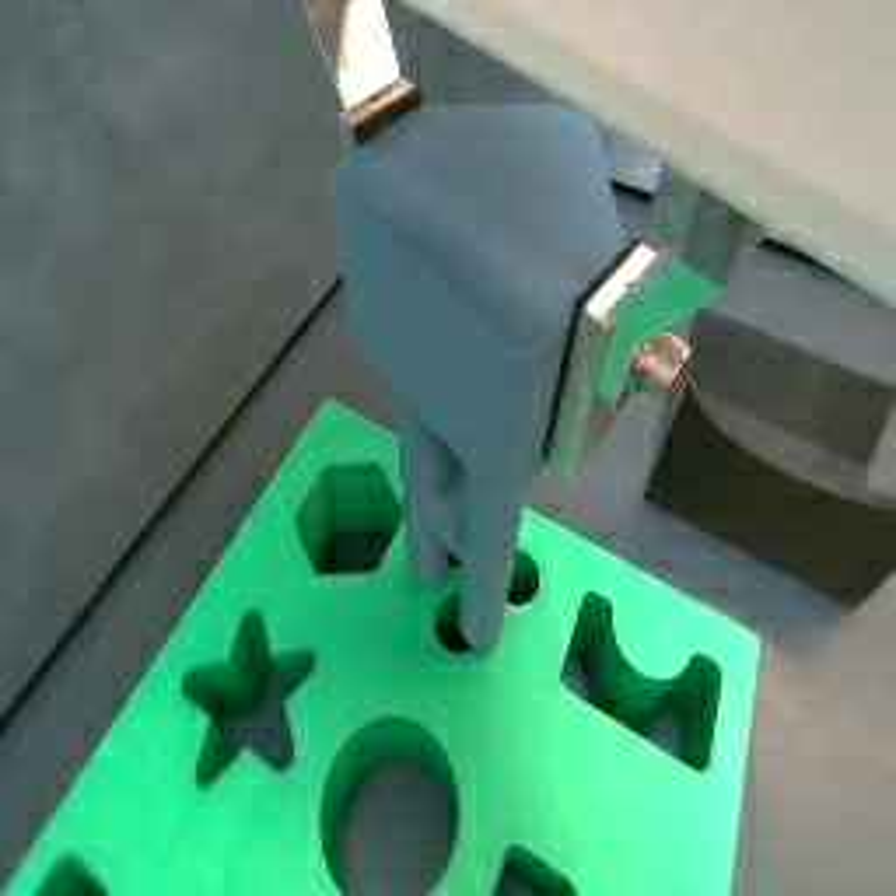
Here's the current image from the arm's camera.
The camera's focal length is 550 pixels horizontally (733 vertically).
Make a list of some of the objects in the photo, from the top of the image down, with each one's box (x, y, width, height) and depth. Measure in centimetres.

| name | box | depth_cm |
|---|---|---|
| dark gray arch block | [329, 105, 294, 543] | 12.8 |
| green shape sorting board | [7, 402, 753, 494] | 22.0 |

